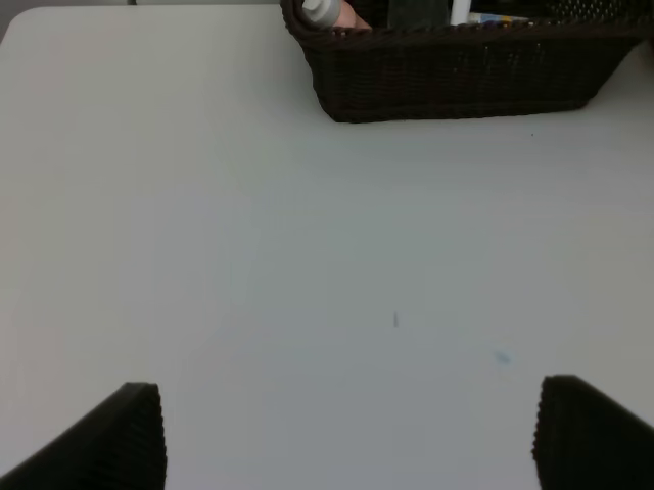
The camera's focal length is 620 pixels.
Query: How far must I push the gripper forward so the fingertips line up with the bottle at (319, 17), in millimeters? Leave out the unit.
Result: 345
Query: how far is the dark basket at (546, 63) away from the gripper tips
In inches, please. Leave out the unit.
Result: 15.7
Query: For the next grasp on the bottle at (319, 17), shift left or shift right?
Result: left
